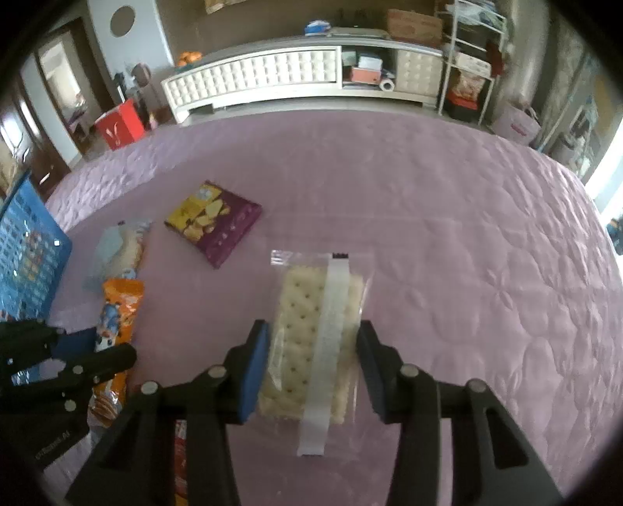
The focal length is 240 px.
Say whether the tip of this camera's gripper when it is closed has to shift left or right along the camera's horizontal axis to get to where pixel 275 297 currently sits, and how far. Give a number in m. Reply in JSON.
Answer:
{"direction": "left", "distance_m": 0.023}

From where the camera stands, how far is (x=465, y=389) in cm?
6.5

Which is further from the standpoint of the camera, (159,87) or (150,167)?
(159,87)

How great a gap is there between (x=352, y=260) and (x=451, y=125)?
0.248 m

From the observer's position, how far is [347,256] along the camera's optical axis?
0.465 ft

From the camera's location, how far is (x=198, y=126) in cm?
27.4

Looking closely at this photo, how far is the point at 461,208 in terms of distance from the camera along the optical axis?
0.162m

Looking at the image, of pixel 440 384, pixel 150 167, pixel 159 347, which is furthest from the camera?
pixel 150 167

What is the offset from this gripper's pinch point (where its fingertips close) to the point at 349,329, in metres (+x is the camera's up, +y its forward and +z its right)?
(0.004, -0.014, 0.017)

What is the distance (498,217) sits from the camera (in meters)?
0.155

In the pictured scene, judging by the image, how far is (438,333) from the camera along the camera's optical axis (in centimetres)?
11.9

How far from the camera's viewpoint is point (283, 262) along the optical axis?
5.89 inches

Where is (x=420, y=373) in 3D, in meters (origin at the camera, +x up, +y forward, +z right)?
(-0.039, 0.073, 0.039)

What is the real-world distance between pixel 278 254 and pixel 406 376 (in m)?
0.109

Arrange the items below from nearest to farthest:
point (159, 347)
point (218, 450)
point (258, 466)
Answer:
1. point (218, 450)
2. point (258, 466)
3. point (159, 347)

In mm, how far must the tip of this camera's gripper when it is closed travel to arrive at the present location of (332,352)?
22

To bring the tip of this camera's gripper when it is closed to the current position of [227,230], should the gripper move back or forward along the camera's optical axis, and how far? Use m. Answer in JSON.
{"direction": "forward", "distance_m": 0.031}

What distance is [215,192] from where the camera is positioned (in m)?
0.179

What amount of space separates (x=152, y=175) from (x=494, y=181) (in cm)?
38.2

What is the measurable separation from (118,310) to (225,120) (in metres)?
0.277

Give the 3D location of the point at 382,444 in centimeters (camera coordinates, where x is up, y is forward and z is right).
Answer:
(-9.3, 9.3, 3.7)

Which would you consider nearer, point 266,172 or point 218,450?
point 218,450

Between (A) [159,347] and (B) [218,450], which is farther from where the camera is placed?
(A) [159,347]

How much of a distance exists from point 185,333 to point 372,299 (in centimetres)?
11.9

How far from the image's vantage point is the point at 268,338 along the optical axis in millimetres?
112

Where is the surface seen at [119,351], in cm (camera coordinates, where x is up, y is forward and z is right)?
(-5.3, 10.2, -11.8)

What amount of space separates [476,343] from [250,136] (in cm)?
28.4
